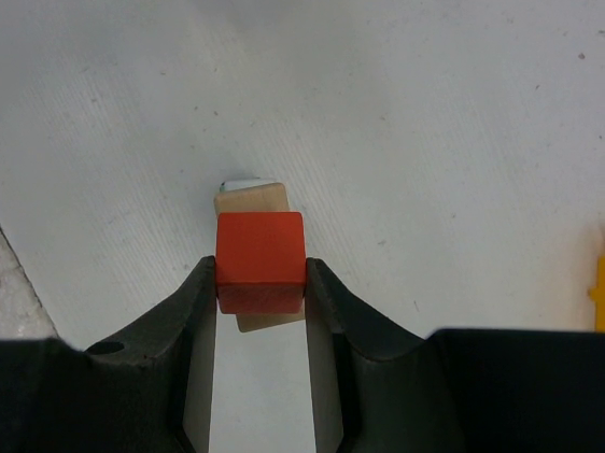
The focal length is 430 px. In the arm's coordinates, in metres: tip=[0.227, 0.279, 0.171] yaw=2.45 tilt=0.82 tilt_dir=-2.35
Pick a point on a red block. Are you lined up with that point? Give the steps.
Red block: at (258, 246)
Spot straight below the gripper: (265, 257)
Error right in the picture ≈ -0.003 m
Error up in the picture ≈ 0.005 m
Picture right, in the arm's axes = (cos(yaw), sin(yaw)) = (cos(2.45), sin(2.45)) = (-0.770, 0.638)
Picture up, in the arm's axes = (-sin(yaw), cos(yaw)) = (-0.638, -0.770)
Move = error right × picture right + error up × picture up = -0.003 × (-0.770, 0.638) + 0.005 × (-0.638, -0.770) = (-0.001, -0.006) m
New position = tip + move = (0.227, 0.279) + (-0.001, -0.006) = (0.226, 0.273) m
Length of the move = √((-0.001)² + (-0.006)²) = 0.006 m
Lined up (within 0.02 m)? 0.006 < 0.02, so yes
